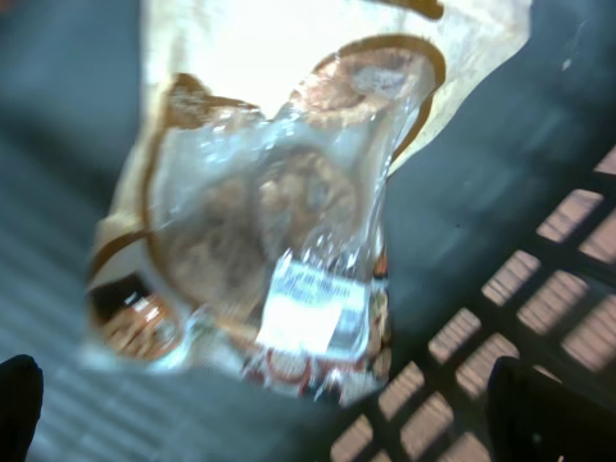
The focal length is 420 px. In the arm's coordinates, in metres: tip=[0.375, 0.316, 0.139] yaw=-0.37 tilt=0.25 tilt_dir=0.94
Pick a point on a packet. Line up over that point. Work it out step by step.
Packet: at (250, 236)
Going straight down, the gripper lands at: (243, 263)
Error right in the picture ≈ 0.003 m
Error up in the picture ≈ 0.012 m
Picture right, in the arm's axes = (cos(yaw), sin(yaw)) = (cos(-0.37), sin(-0.37)) = (0.932, -0.362)
Picture up, in the arm's axes = (-sin(yaw), cos(yaw)) = (0.362, 0.932)
Move = error right · picture right + error up · picture up = 0.003 · (0.932, -0.362) + 0.012 · (0.362, 0.932) = (0.007, 0.010) m
New position = tip + move = (0.375, 0.316) + (0.007, 0.010) = (0.382, 0.326) m
Length of the move = √(0.007² + 0.010²) = 0.012 m
Lined up before moving (within 0.02 m)? 0.012 < 0.02, so yes
